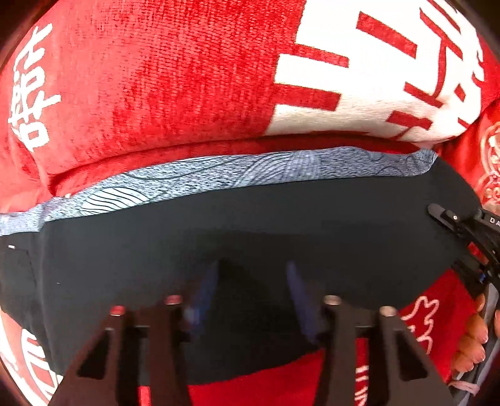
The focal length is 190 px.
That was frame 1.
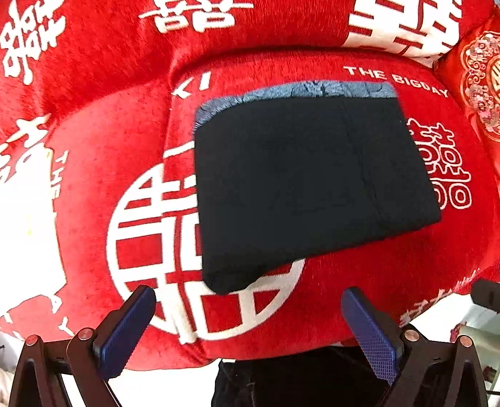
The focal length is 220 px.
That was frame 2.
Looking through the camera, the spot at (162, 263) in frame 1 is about 15.6cm away.
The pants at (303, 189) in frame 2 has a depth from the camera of 20.2cm.
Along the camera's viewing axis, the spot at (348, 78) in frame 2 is 33.3cm out.
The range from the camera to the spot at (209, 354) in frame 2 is 26.4cm.
